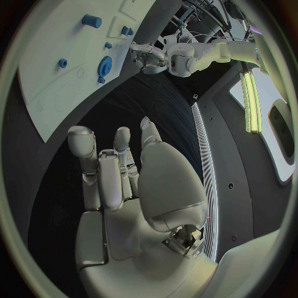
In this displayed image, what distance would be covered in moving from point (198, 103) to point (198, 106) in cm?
10.6

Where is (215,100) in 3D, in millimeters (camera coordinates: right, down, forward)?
(2020, -1150, 1823)

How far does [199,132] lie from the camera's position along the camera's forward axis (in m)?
2.039

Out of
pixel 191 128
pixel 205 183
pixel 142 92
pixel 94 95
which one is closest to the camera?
pixel 94 95

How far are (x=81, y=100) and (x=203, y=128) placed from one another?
8.106ft

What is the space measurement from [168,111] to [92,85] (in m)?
1.383

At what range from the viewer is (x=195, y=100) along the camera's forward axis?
252.6cm

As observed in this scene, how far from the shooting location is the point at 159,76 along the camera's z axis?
5.831 feet

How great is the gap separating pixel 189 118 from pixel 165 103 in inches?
39.94

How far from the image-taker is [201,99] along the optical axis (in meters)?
2.335

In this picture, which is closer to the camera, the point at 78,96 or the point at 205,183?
the point at 78,96

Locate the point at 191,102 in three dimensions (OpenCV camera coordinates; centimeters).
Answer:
(161.8, -133.6, 260.4)

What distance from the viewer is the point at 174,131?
1.322 m

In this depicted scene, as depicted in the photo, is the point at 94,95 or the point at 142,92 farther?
the point at 142,92

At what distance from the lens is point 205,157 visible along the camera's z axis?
1.643m

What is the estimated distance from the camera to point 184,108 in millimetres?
2077

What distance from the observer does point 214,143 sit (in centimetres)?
153.0

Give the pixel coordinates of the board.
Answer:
(56, 92)
